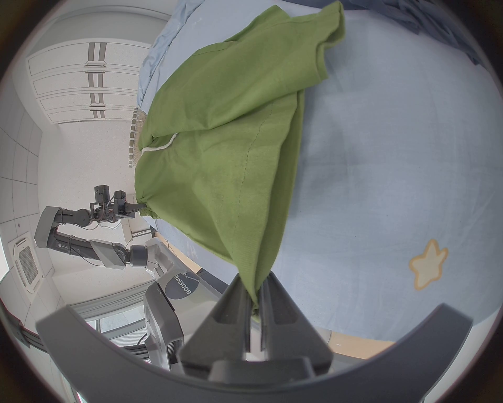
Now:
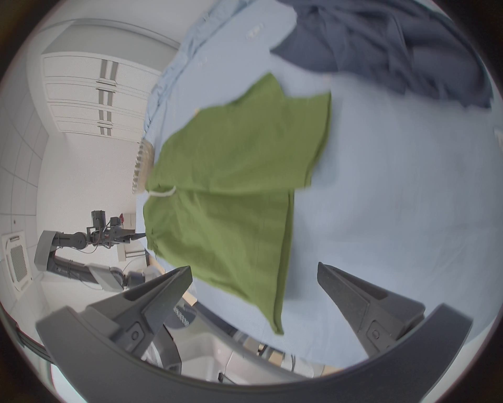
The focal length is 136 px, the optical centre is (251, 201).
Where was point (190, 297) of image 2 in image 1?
[192, 264]
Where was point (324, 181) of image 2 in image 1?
[350, 91]
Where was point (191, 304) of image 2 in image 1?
[195, 271]
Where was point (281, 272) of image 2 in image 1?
moved
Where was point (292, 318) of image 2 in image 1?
[315, 277]
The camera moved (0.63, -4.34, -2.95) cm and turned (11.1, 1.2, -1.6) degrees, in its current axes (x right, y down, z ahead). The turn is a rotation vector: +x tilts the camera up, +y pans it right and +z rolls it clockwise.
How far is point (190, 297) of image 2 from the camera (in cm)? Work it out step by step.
Match in image 1: (192, 264)
Lens distortion: too large to triangulate
Depth by eye: about 26.9 cm
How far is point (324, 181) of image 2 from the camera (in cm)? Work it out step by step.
Match in image 1: (350, 91)
Lens distortion: too large to triangulate
Depth by eye: about 11.0 cm
